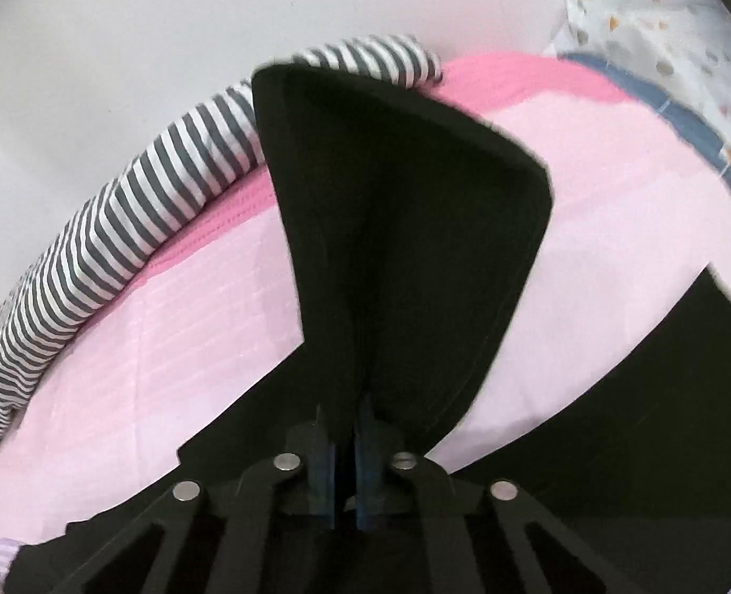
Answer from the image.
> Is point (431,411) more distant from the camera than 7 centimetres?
Yes
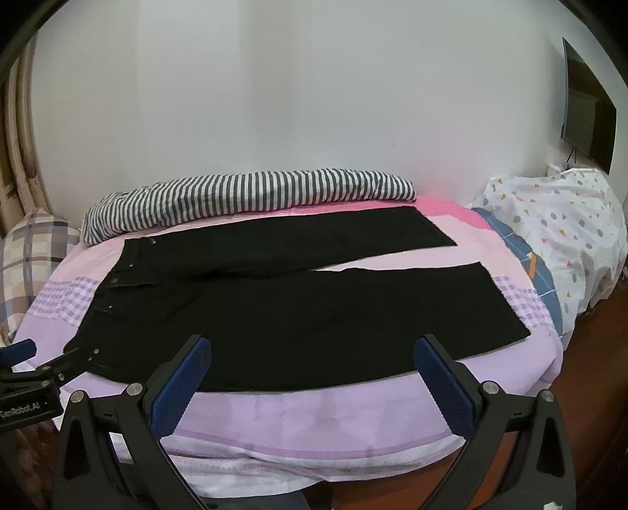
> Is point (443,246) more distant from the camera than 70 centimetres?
No
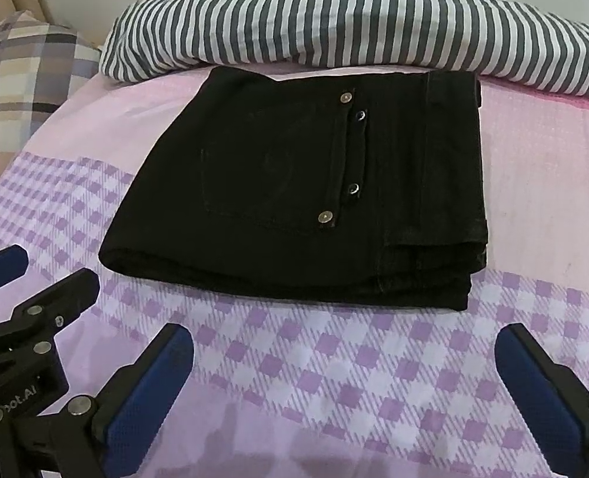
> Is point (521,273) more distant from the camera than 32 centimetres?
No
